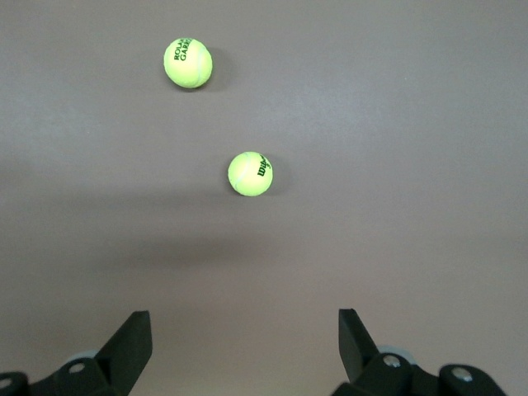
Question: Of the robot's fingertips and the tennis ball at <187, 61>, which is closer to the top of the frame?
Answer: The tennis ball at <187, 61> is closer to the top edge than the robot's fingertips.

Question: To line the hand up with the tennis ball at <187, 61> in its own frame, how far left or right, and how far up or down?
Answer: The gripper should go 94 mm to the left and 216 mm up.

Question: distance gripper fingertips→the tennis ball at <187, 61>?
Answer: It's 383 mm.

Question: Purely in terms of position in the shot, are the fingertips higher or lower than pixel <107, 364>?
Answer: The fingertips are higher in the shot.

